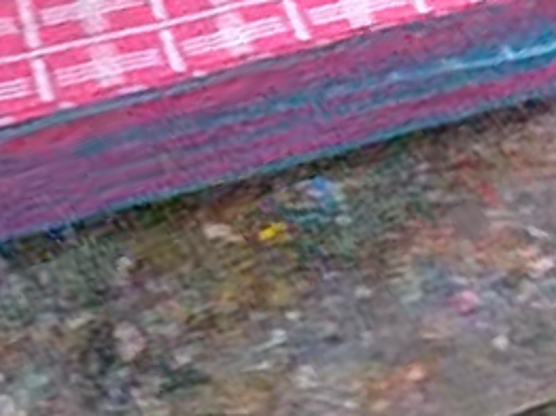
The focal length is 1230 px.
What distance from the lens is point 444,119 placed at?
0.669 meters

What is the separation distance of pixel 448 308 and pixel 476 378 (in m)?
0.038

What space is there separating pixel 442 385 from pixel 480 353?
0.025 m

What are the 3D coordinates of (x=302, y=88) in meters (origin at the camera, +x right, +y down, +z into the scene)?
(0.013, -0.062, 0.640)

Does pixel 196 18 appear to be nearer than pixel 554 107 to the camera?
Yes

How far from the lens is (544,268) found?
624mm

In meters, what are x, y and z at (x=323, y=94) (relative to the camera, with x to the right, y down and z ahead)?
(0.024, -0.059, 0.644)

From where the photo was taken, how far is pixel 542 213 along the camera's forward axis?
64.1cm

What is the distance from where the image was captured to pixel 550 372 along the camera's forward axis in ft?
1.942

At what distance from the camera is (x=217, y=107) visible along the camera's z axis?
2.067 feet

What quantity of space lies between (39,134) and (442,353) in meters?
0.224

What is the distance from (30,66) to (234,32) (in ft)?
0.331

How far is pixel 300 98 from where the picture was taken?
2.100 feet

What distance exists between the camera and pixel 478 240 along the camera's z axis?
634 millimetres

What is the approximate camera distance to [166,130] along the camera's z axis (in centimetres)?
63.0

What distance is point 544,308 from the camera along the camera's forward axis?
61.2cm

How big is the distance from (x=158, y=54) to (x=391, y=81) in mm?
126

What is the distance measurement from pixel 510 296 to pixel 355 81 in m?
0.138

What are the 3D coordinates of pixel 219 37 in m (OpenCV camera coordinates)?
(-0.029, -0.086, 0.619)
